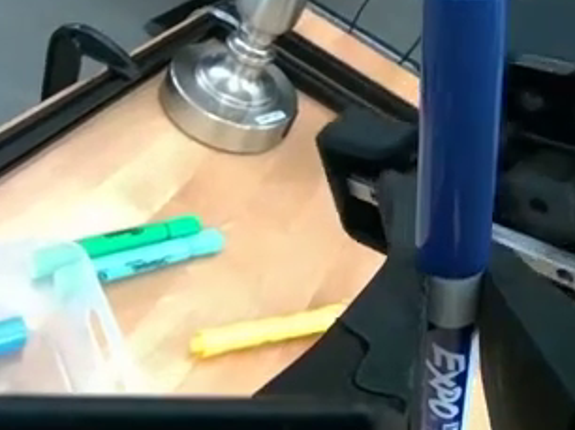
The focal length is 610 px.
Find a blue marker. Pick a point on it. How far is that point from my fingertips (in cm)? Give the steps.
Where the fingertips would meet: at (433, 271), depth ≈ 11.0 cm
Blue marker: at (457, 104), depth ≈ 8.4 cm
Forward = object depth - fingertip depth = 8.4 - 11.0 = -2.6 cm
Right of the fingertips ≈ 0.1 cm
Down from the fingertips ≈ -2.7 cm
Straight-line distance = sqrt(forward^2 + right^2 + down^2) = sqrt((-2.6)^2 + 0.1^2 + (-2.7)^2) = 3.7 cm
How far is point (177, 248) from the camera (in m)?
0.45
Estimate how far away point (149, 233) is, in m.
0.45
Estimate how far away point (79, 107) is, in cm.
51.4
